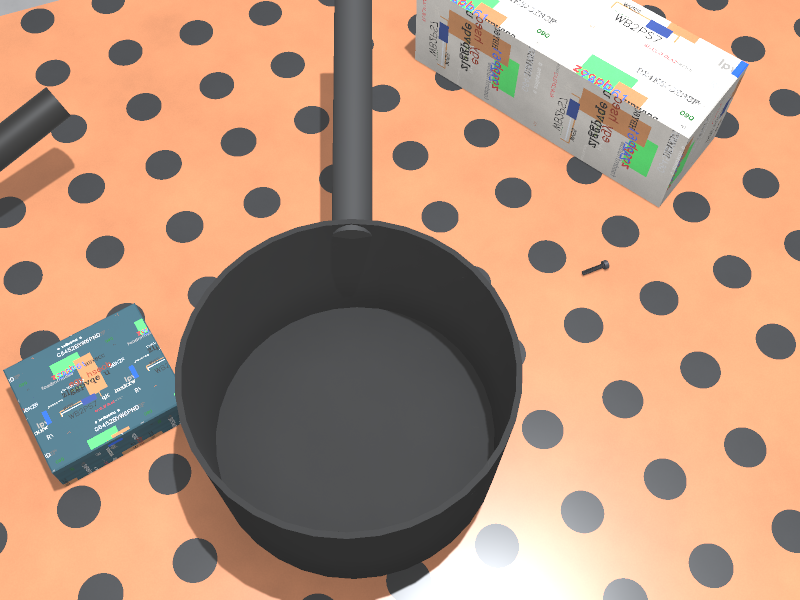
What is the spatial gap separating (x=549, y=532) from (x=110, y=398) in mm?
253

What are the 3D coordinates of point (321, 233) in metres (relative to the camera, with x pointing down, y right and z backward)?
(-0.035, -0.042, -0.527)

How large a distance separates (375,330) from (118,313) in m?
0.150

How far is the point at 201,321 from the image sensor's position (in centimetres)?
50.5

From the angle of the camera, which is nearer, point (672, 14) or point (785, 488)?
point (785, 488)

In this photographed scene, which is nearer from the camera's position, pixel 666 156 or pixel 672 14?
pixel 666 156

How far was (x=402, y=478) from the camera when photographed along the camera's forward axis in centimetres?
55.2

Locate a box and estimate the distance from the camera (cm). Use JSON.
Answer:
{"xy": [96, 394], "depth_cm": 55.0}

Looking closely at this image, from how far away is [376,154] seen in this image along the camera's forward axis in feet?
2.165

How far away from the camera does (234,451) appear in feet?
1.833

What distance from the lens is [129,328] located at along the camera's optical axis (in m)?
0.569

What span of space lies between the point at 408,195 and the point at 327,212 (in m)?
0.054

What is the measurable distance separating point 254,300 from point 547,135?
0.785ft

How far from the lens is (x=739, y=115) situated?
0.677 m

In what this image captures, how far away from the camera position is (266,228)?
0.632m

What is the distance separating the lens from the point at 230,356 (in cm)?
56.2

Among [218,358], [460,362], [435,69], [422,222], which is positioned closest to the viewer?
[218,358]

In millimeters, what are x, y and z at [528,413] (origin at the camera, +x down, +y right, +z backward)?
(66, 75, -575)
